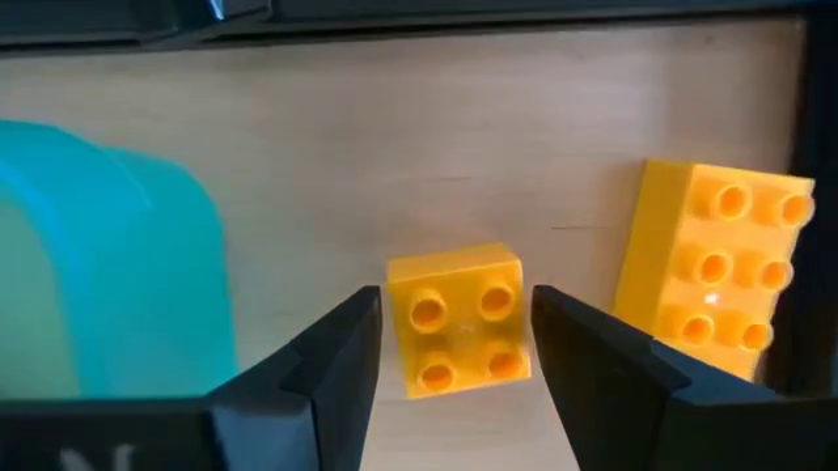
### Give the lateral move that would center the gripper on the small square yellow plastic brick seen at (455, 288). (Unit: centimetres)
0.2 centimetres to the left

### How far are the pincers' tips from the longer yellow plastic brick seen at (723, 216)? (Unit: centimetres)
6.5 centimetres

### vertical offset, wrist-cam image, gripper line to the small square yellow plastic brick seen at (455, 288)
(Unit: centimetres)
0.9 centimetres up

